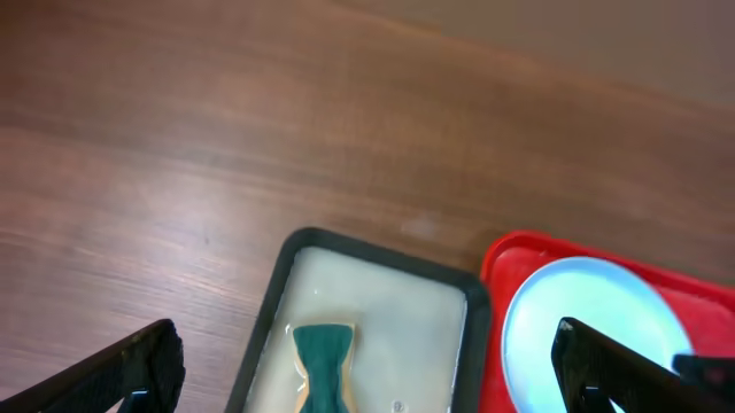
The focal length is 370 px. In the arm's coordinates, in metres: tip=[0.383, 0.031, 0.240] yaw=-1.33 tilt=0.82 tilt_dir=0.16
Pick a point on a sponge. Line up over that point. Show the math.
Sponge: pixel (322, 361)
Where the gripper would land: (339, 343)
Gap right in the picture ≈ -0.014 m
Gap up in the picture ≈ -0.013 m
Picture right, in the arm's axes = (cos(yaw), sin(yaw)) = (cos(-1.33), sin(-1.33)) = (0.238, -0.971)
Picture up, in the arm's axes = (-sin(yaw), cos(yaw)) = (0.971, 0.238)
Move = gap right × picture right + gap up × picture up = -0.014 × (0.238, -0.971) + (-0.013) × (0.971, 0.238) = (-0.016, 0.011) m
New position = tip + move = (0.383, 0.031) + (-0.016, 0.011) = (0.367, 0.042) m
Length of the move = √((-0.016)² + 0.011²) = 0.019 m
Lined up before the move (within 0.02 m)? 0.019 < 0.02, so yes
